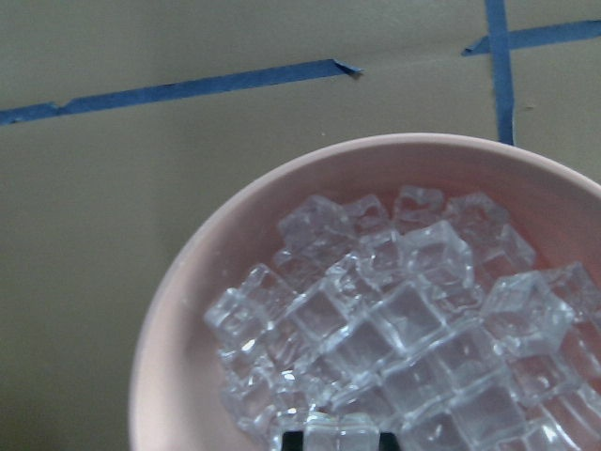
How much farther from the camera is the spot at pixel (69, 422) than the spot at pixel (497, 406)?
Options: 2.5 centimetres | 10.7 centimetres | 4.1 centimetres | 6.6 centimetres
10.7 centimetres

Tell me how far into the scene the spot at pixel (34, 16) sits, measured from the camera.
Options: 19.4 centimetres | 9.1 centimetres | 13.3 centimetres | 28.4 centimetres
28.4 centimetres

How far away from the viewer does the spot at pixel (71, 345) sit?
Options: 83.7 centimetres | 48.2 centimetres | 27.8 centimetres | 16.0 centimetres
27.8 centimetres

